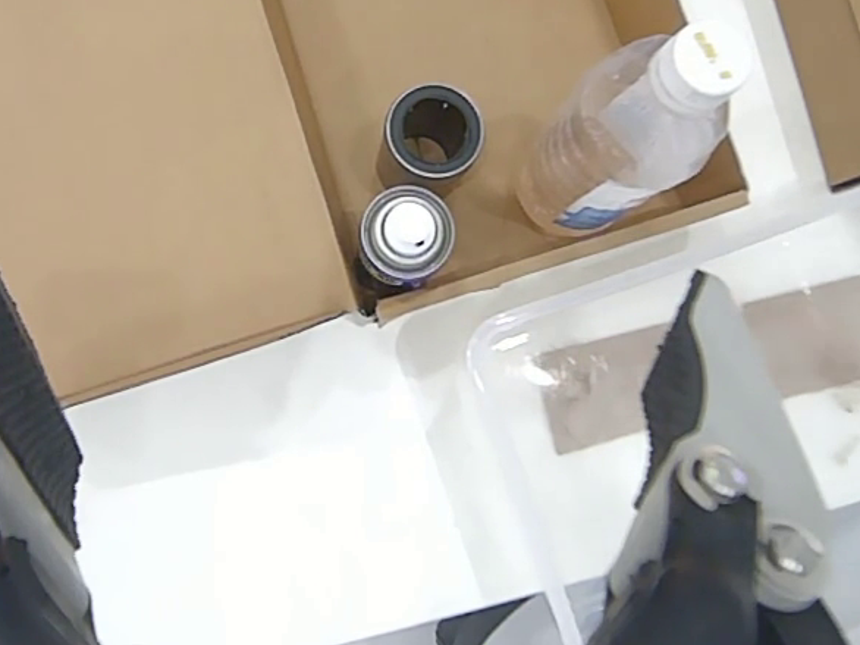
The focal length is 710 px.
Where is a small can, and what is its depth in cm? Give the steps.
Location: (404, 243)
Endpoints: (400, 292), (411, 185)
Size in pixels = √((411 - 400)² + (292 - 185)²) = 108 px
Real size ≈ 5.0 cm
Depth = focal length · real size / size in pixels = 710 · 5.0 / 108 = 32.9 cm
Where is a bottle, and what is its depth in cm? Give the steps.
Location: (645, 118)
Endpoints: (594, 68), (666, 190)
Size in pixels = √((666 - 594)² + (190 - 68)²) = 142 px
Real size ≈ 6.0 cm
Depth = focal length · real size / size in pixels = 710 · 6.0 / 142 = 30.0 cm
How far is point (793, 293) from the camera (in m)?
0.425
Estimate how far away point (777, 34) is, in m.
0.450
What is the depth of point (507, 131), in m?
0.434
